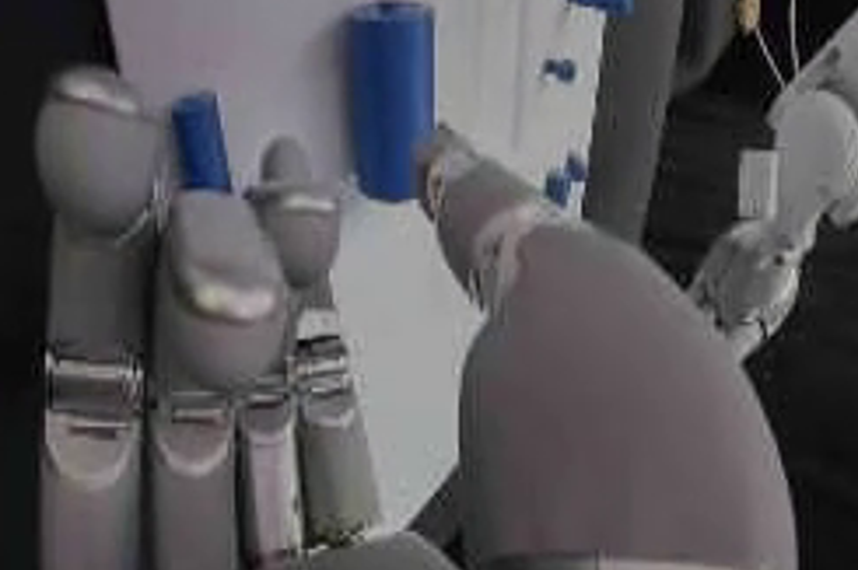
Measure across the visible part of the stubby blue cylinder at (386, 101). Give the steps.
Physical span ≈ 2.8 cm
Endpoints: (351, 101), (432, 101)
Apparent span = 432 − 351 = 81 px
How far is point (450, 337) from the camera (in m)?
0.304
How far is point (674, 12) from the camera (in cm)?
56.8
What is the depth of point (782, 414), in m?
0.928
